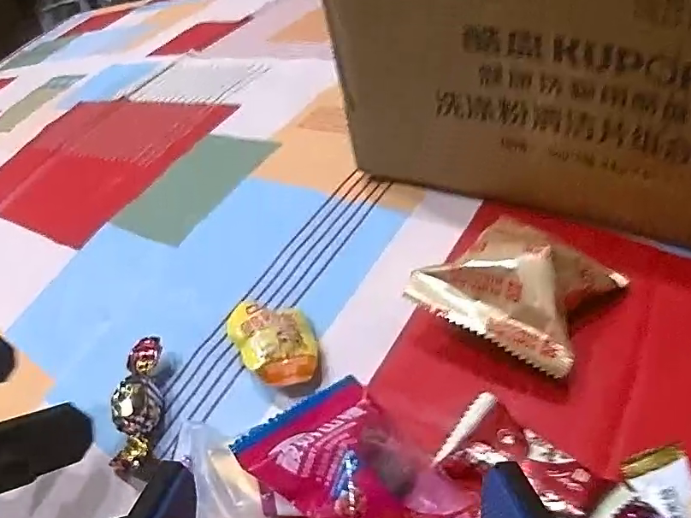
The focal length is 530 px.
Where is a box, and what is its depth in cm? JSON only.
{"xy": [631, 62], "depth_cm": 16.1}
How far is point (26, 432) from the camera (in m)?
0.125
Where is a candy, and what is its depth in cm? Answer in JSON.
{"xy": [275, 340], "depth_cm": 20.9}
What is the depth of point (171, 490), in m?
0.102
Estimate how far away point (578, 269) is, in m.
0.188
